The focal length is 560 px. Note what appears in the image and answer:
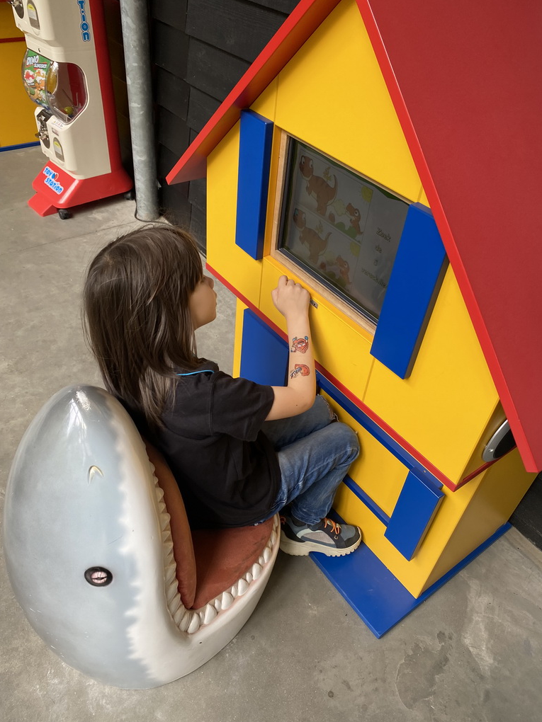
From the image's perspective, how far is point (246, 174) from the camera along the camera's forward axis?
3.59 feet

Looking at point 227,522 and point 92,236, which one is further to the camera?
point 92,236

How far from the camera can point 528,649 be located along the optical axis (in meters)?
1.32

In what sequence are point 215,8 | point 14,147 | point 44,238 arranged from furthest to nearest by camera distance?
point 14,147 → point 44,238 → point 215,8

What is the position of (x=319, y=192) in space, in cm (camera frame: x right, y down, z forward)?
(9, -31, 103)

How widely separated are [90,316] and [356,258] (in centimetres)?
49

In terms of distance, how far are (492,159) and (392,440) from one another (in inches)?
23.1

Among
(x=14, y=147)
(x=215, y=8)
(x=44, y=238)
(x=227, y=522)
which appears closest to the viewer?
(x=227, y=522)

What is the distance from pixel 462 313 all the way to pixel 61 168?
7.85 feet

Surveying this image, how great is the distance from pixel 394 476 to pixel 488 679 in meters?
0.52

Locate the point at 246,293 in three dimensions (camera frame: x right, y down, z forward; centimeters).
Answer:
(-6, -16, 131)

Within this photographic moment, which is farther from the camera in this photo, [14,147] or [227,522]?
[14,147]

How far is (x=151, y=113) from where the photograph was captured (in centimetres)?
240

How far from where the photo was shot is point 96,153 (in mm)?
2624

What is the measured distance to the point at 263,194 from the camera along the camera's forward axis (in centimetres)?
109

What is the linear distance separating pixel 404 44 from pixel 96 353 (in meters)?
0.71

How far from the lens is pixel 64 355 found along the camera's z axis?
199 centimetres

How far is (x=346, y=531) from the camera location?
1401 mm

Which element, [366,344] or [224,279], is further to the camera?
[224,279]

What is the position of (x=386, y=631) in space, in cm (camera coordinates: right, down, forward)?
(27, 63, 131)

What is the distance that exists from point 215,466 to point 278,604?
48cm

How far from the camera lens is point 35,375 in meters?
1.90

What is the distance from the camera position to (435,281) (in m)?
0.81
